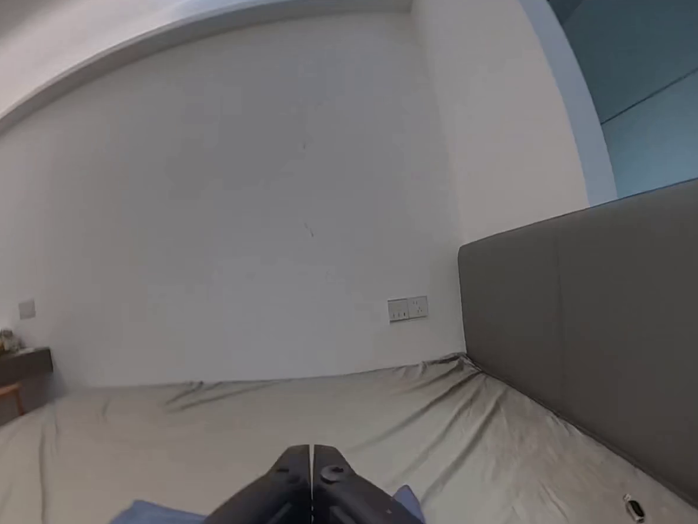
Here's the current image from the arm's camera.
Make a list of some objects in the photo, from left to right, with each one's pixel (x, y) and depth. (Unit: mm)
white wall socket: [398, 309], 1442 mm
white wall socket: [417, 306], 1435 mm

